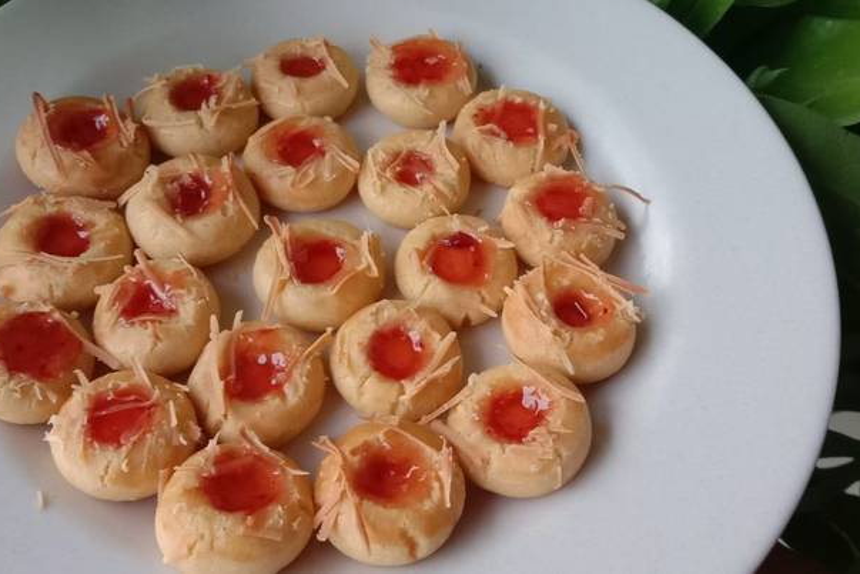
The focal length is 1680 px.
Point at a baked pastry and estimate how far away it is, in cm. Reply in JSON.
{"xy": [518, 430], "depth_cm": 39.4}
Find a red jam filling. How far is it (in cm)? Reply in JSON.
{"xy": [34, 346], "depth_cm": 40.5}
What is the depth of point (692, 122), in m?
0.442
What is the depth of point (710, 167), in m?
0.433
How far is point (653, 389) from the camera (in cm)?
40.3
